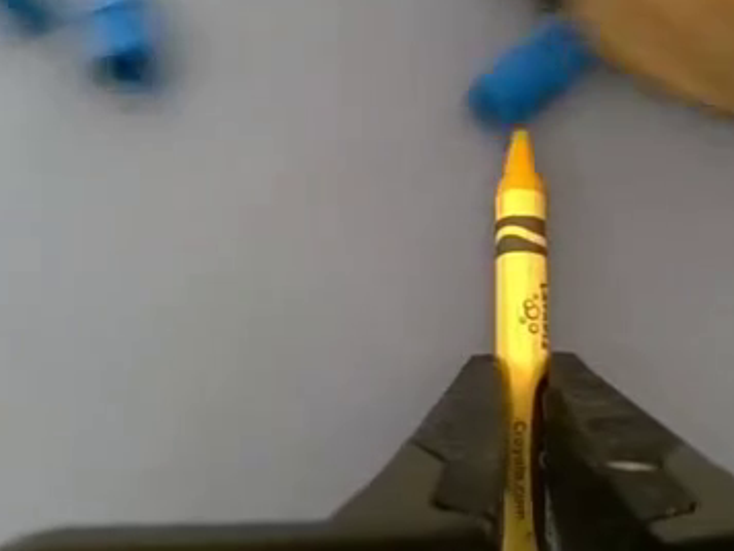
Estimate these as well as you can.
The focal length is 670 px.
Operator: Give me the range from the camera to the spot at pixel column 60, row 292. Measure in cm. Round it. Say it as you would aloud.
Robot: Thirteen centimetres.
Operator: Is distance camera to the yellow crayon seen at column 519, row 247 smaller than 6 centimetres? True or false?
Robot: False.
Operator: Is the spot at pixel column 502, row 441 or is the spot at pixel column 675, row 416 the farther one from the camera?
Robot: The spot at pixel column 675, row 416.
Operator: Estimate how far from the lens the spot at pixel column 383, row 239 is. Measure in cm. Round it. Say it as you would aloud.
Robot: Twelve centimetres.
